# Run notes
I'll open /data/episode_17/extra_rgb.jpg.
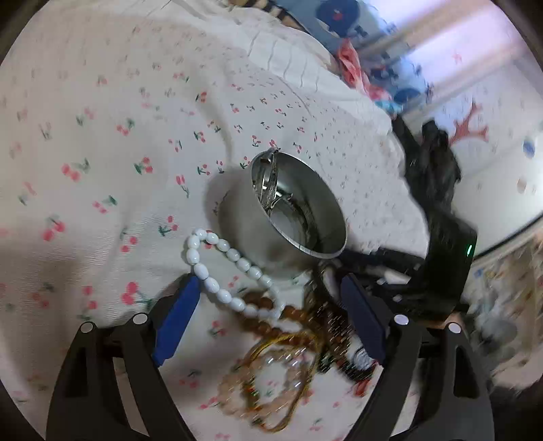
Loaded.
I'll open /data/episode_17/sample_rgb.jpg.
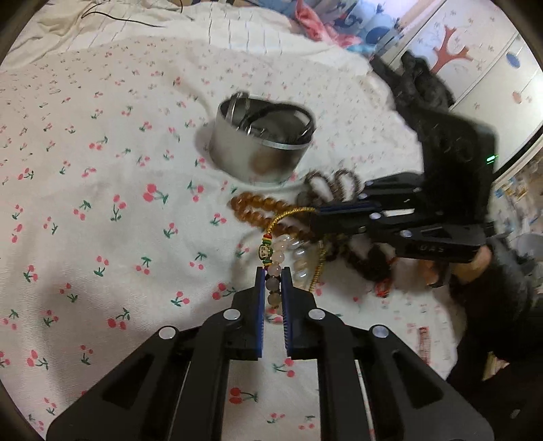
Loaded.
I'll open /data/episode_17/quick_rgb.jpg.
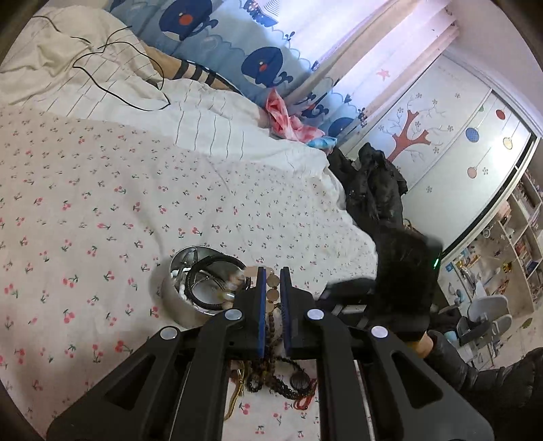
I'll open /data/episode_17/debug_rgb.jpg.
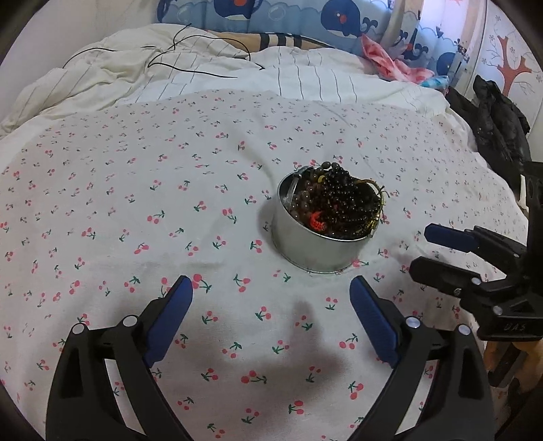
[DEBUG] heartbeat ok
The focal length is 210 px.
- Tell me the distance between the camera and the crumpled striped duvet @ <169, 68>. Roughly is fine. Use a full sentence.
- The camera is separated from the crumpled striped duvet @ <169, 68> by 17 inches.
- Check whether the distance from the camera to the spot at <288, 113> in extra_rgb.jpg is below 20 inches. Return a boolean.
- True
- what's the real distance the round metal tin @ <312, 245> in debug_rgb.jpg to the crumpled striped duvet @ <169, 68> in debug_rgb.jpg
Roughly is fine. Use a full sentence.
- The real-world distance between the round metal tin @ <312, 245> in debug_rgb.jpg and the crumpled striped duvet @ <169, 68> in debug_rgb.jpg is approximately 25 inches.
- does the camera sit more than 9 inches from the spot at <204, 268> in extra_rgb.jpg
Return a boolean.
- False
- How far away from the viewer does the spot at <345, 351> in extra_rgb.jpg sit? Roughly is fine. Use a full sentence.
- Seen from the camera, the spot at <345, 351> in extra_rgb.jpg lies at a depth of 6 inches.
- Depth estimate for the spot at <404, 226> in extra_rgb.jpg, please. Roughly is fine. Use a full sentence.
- The picture puts the spot at <404, 226> in extra_rgb.jpg at a depth of 19 inches.
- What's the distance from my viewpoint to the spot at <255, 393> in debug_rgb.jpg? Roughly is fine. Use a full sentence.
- The spot at <255, 393> in debug_rgb.jpg appears at a camera distance of 4 inches.
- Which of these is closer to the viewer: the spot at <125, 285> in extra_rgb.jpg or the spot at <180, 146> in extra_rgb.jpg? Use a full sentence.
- In the comparison between the spot at <125, 285> in extra_rgb.jpg and the spot at <180, 146> in extra_rgb.jpg, the closer to the camera is the spot at <125, 285> in extra_rgb.jpg.
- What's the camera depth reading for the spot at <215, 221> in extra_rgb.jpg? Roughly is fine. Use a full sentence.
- The spot at <215, 221> in extra_rgb.jpg has a depth from the camera of 6 inches.
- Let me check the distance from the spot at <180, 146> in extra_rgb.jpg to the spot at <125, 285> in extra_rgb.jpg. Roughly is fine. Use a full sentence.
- A straight line from the spot at <180, 146> in extra_rgb.jpg to the spot at <125, 285> in extra_rgb.jpg would be 4 inches long.
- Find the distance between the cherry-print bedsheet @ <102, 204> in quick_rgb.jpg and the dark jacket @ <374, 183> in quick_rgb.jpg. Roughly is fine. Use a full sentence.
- As the crow flies, the cherry-print bedsheet @ <102, 204> in quick_rgb.jpg to the dark jacket @ <374, 183> in quick_rgb.jpg is 42 inches.
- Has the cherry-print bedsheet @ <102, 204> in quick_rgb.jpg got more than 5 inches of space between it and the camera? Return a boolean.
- True
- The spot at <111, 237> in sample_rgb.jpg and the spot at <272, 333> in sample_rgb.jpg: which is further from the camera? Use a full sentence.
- Depth comparison of the spot at <111, 237> in sample_rgb.jpg and the spot at <272, 333> in sample_rgb.jpg: the farther is the spot at <272, 333> in sample_rgb.jpg.
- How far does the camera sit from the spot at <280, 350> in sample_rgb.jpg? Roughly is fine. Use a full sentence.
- As far as I can tell, the spot at <280, 350> in sample_rgb.jpg is 5 inches from the camera.
